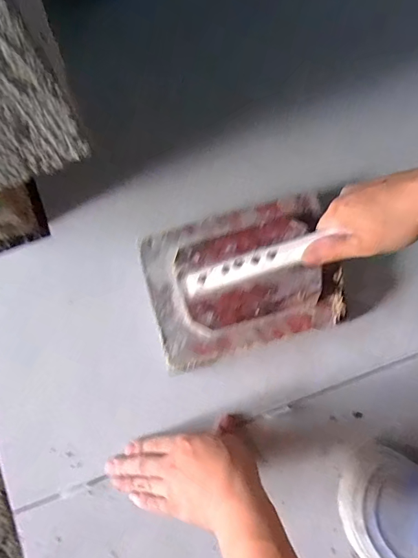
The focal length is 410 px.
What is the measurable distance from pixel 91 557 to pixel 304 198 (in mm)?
465

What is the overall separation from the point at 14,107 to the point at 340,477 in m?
0.474

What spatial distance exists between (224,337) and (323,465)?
0.187 metres

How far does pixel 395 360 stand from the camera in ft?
1.634

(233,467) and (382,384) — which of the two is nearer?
(233,467)

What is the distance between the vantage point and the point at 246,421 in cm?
47.5

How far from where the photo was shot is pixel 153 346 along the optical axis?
0.496 m

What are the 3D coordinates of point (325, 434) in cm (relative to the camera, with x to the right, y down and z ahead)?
(13.4, 17.8, 47.6)

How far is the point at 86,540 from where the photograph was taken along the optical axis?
0.454m

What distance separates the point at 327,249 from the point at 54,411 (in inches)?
13.90

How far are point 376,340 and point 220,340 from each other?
19.6cm

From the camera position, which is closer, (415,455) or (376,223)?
(376,223)

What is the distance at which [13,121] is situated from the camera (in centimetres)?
28.6

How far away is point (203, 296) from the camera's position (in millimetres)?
440

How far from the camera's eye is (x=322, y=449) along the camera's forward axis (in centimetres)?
47.2

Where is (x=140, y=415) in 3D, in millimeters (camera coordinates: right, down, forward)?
(-80, 158, 479)

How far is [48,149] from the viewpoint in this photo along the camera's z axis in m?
0.329

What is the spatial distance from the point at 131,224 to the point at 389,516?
427 millimetres

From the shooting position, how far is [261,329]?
0.456m

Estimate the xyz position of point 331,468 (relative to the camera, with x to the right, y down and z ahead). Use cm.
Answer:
(13.9, 21.5, 47.0)
